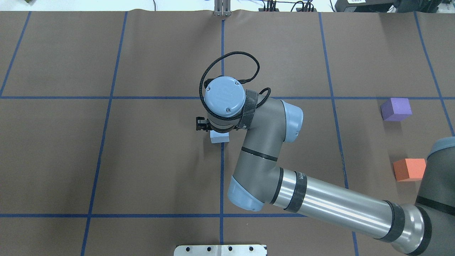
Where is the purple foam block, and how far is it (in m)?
(397, 109), 0.822 m
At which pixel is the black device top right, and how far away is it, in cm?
(341, 6), 115.0 cm
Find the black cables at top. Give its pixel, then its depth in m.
(268, 6), 1.125 m
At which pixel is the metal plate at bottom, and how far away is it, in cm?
(179, 250), 70.9 cm
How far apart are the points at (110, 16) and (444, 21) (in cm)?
138.5
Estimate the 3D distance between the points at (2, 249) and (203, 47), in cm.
90.0
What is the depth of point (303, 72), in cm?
93.9
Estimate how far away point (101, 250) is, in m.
0.714
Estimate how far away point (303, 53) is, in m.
0.974
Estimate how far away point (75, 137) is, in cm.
83.5
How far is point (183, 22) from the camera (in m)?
1.024
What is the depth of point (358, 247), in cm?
73.2
